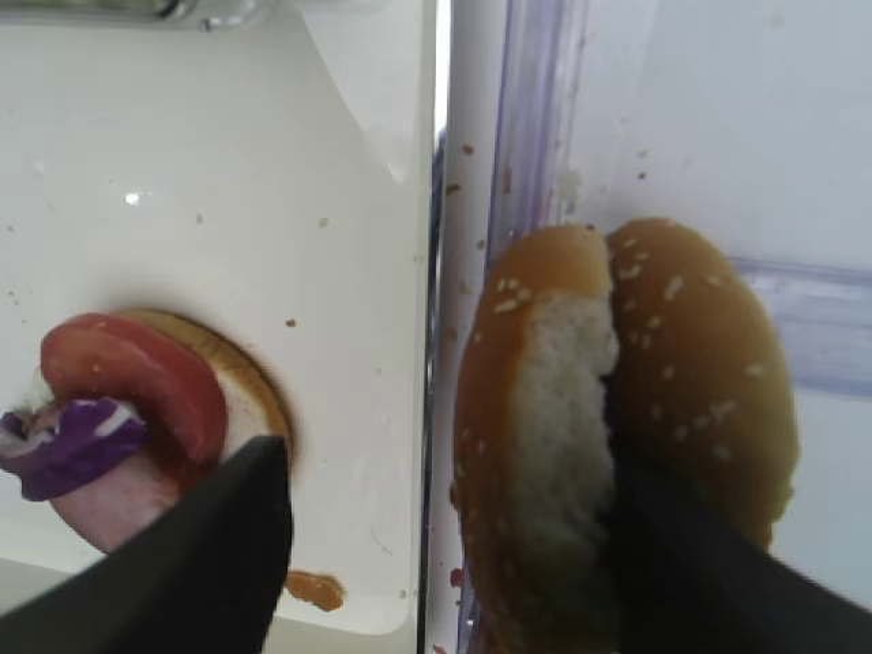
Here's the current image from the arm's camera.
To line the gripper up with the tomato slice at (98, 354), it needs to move 10 cm to the left.
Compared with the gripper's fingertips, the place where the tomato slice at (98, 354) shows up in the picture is higher.
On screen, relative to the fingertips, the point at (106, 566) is lower.
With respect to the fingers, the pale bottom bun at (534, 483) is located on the right.
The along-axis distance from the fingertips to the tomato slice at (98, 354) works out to 7 cm.
